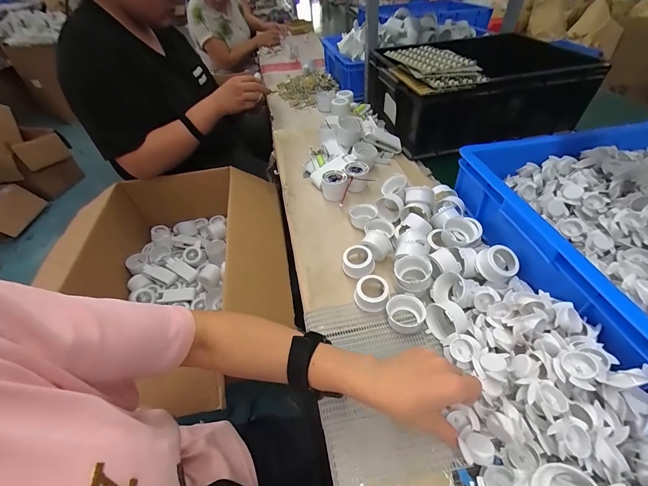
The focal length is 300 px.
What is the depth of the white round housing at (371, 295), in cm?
44.4
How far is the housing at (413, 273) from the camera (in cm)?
45.7
